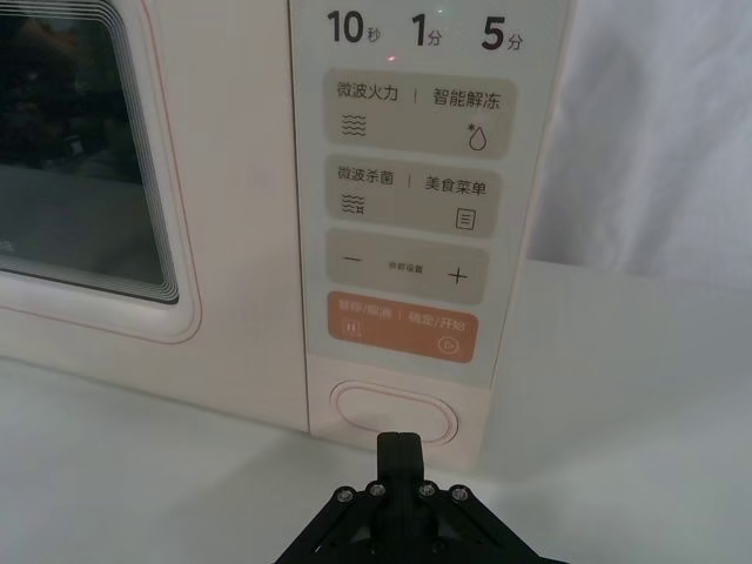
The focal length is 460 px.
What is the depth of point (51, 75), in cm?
17.3
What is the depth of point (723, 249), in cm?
45.8
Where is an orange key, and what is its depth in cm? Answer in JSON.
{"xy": [403, 327], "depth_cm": 18.0}
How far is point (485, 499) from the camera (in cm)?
21.5
